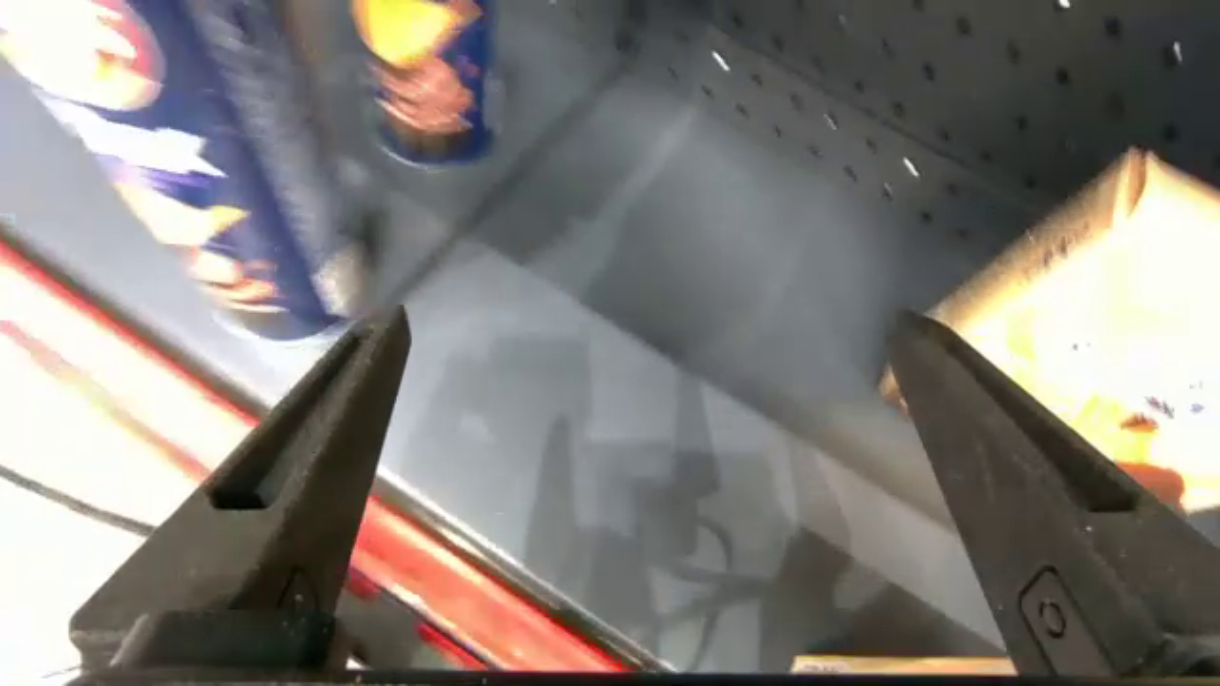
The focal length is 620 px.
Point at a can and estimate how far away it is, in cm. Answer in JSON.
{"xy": [426, 37], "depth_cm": 27.0}
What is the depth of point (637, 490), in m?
0.293
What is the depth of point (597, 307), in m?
0.329
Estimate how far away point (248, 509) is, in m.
0.075
